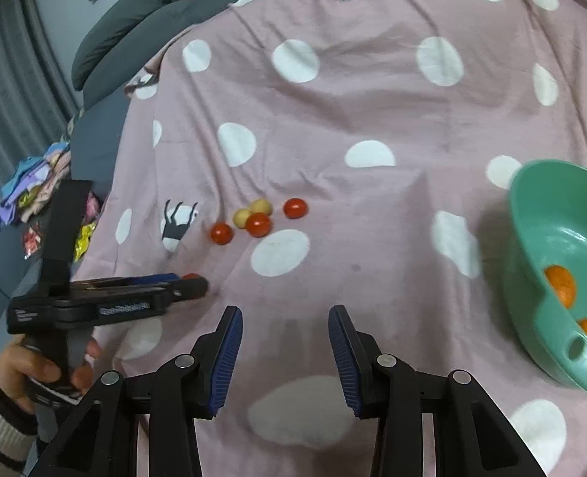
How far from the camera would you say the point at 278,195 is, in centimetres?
34.9
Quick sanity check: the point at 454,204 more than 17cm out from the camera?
yes
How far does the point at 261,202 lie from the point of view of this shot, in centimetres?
34.0
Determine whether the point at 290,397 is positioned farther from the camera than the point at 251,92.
no
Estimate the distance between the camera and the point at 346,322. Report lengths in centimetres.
10.3
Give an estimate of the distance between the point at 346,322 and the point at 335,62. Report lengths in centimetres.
33.4
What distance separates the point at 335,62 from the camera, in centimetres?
29.0
